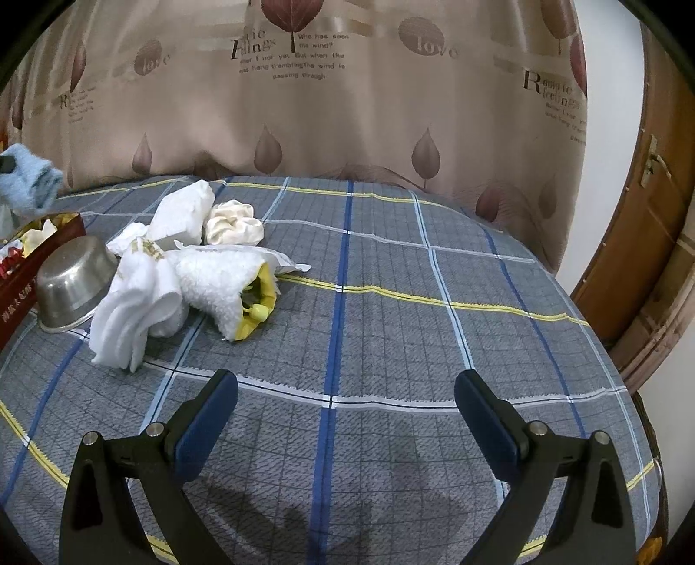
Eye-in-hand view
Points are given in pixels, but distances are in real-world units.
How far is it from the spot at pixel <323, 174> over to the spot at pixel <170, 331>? 35.9cm.
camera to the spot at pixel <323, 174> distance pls 42.0cm.
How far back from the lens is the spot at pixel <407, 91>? 32.6cm.
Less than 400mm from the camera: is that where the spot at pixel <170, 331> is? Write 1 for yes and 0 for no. 1
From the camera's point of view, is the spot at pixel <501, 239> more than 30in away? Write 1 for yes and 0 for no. 0
